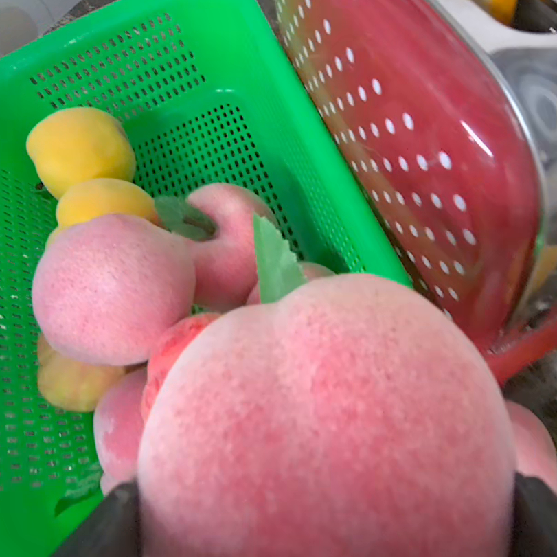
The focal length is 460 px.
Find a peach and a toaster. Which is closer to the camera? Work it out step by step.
Peach: at (328, 445), depth ≈ 8.0 cm
Toaster: at (544, 139), depth ≈ 16.1 cm
Depths: 8.0 < 16.1
Closer: peach
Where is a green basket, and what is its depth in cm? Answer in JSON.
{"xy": [173, 59], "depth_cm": 42.0}
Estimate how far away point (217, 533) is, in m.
0.077
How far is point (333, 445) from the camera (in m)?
0.080
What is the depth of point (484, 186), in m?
0.171
